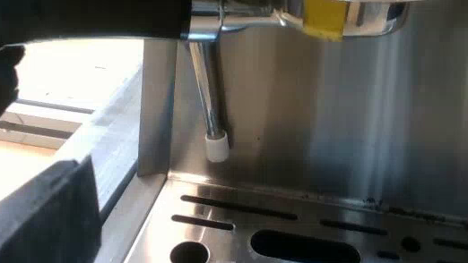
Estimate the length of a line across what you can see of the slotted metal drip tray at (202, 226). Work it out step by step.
Real span ~ 16.4 cm
Opposite edges: (144, 224), (447, 224)
Apparent span = 447 - 144 = 303 px
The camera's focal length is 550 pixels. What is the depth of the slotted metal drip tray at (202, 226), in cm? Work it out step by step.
Depth = focal length * real span / apparent span = 550 * 16.4 / 303 = 29.8 cm
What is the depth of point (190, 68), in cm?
30.2
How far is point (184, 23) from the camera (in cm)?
21.7
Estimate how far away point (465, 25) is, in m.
0.264
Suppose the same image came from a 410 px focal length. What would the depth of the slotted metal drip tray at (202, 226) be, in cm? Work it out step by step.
Depth = focal length * real span / apparent span = 410 * 16.4 / 303 = 22.2 cm
